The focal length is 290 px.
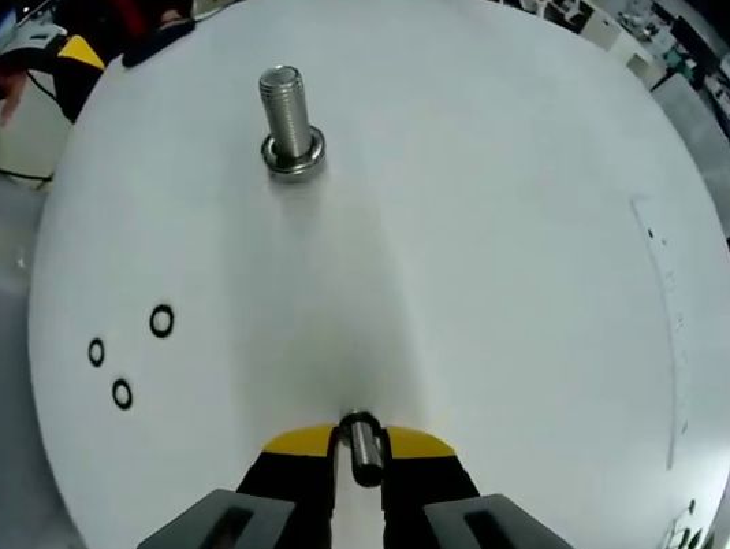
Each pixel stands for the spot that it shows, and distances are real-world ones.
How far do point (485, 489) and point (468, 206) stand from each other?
16.2 centimetres

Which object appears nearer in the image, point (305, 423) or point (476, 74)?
point (305, 423)

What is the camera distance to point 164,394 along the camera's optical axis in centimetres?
11.9

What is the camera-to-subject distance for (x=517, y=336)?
0.463 feet

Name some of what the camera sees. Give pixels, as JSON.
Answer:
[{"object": "small bolt", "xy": [364, 448]}]

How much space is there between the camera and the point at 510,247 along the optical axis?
0.156m

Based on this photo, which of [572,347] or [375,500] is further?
[572,347]

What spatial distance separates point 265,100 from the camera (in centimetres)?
10.7

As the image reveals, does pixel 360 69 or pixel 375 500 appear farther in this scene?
pixel 360 69

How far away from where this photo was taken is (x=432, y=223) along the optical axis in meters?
0.156

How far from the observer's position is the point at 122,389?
116 millimetres

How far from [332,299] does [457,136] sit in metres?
0.139

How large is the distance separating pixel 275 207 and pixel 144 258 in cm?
8.9

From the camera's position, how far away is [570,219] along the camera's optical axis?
0.167 metres

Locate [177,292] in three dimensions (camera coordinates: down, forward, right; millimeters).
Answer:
(8, 136, -103)

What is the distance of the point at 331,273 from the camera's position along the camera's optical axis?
0.144 meters

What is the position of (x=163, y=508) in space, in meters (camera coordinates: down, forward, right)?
(0.136, 0.097, -0.119)
